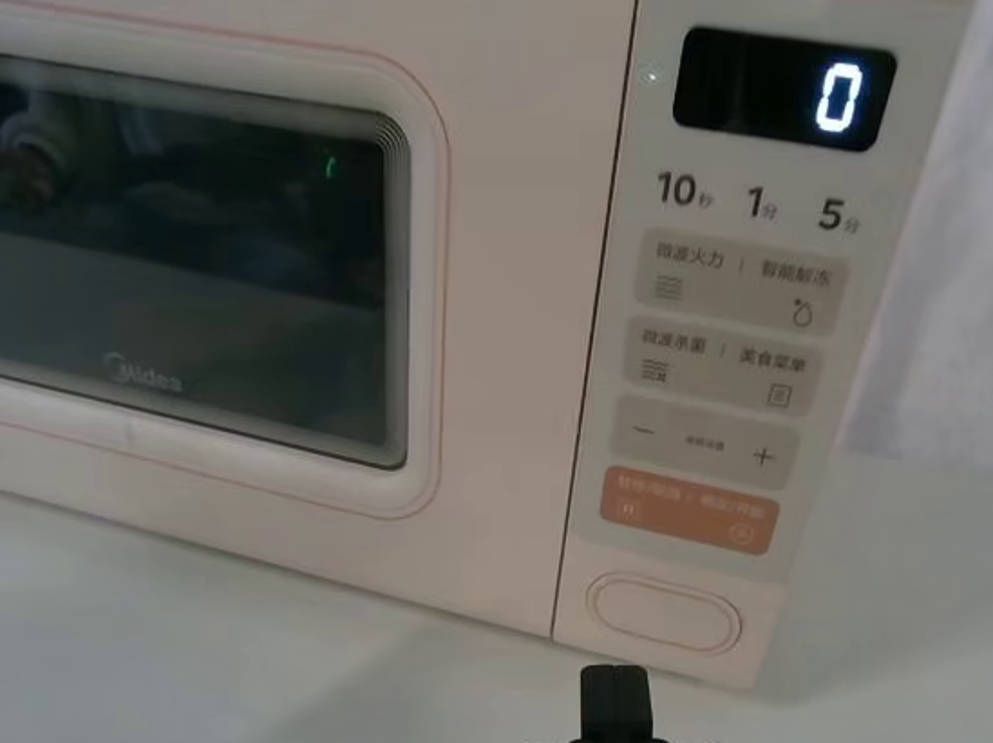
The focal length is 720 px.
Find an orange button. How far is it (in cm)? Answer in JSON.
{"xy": [690, 510], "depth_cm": 24.0}
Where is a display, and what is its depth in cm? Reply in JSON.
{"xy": [782, 91], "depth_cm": 17.9}
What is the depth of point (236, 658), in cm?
27.2
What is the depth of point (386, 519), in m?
0.275
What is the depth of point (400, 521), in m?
0.274
